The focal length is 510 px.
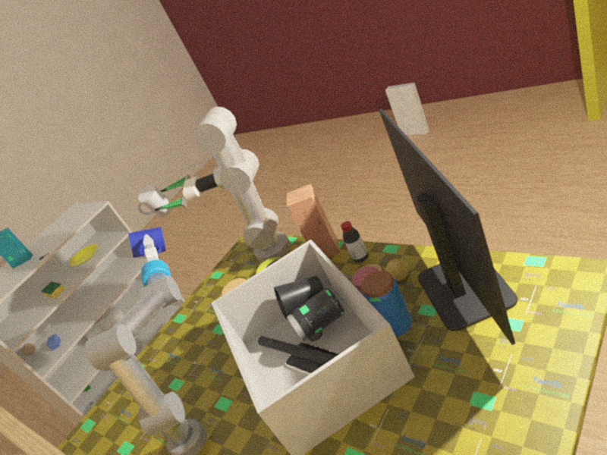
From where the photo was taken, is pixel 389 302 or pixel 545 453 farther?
pixel 389 302

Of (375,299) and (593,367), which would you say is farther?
(375,299)

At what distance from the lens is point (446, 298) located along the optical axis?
119.0 cm

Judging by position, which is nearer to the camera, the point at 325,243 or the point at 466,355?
the point at 466,355

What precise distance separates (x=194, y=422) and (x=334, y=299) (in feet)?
1.422

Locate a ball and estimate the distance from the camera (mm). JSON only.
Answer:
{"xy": [397, 269], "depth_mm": 1281}

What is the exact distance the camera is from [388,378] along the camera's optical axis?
1.043m

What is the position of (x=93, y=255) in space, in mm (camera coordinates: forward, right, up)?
(2431, -1005, -136)

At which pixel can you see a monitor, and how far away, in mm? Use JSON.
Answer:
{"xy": [452, 245], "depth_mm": 1073}

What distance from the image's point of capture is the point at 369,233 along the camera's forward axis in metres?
2.942

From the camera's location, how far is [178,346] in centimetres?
148.1

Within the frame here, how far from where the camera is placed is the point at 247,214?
1540 mm

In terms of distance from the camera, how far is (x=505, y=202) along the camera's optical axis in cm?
266.2

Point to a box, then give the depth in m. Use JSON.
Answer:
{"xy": [312, 220], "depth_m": 1.444}

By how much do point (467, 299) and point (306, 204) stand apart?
0.500 metres

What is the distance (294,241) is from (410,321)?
58.8 cm

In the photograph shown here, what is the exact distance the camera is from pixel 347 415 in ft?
3.411

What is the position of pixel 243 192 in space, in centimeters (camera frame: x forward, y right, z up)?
(148.7, -17.5, 10.3)

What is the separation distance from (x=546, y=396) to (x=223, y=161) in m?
0.975

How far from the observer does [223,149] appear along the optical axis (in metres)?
1.409

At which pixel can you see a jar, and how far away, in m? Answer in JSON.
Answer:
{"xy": [316, 314], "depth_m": 1.201}
